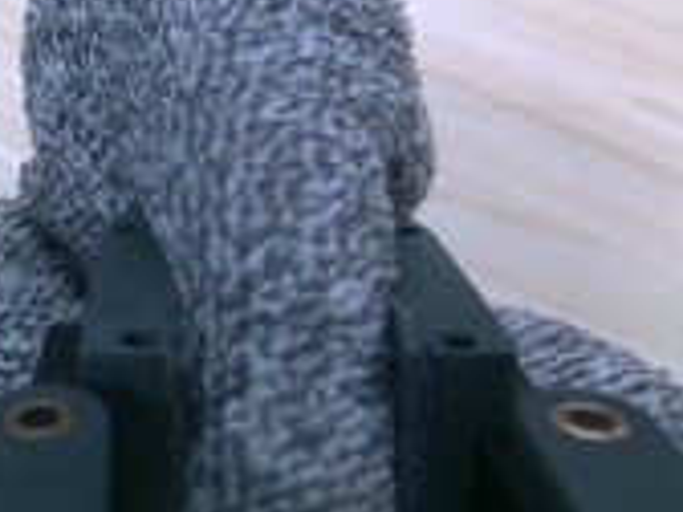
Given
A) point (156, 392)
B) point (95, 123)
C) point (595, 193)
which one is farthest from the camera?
point (595, 193)

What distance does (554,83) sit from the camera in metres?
0.26

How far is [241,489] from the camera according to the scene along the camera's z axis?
7.4 centimetres

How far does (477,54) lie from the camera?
0.26m

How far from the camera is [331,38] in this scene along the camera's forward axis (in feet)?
0.30

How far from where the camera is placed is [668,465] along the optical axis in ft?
0.23

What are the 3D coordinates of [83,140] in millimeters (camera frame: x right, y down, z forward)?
(-30, -13, 99)

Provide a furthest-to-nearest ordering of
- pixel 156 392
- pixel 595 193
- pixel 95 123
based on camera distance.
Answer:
pixel 595 193
pixel 95 123
pixel 156 392

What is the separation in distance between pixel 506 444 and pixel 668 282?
0.531 feet

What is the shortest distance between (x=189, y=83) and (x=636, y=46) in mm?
204

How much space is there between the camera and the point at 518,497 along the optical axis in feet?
0.23

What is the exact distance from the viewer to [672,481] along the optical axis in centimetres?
6.8

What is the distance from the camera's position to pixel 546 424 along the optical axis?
7.3cm

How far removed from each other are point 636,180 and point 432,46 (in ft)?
0.22

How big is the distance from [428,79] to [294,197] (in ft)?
0.60

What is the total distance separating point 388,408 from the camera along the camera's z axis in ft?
0.26

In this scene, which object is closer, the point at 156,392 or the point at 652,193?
the point at 156,392

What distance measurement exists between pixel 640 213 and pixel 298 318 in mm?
174

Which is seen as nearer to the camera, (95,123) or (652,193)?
(95,123)

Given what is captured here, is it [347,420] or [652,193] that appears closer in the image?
[347,420]

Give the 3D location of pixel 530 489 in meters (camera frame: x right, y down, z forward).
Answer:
(0.013, 0.017, 0.068)

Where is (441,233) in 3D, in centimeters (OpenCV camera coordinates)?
(2.4, -0.6, 23.0)
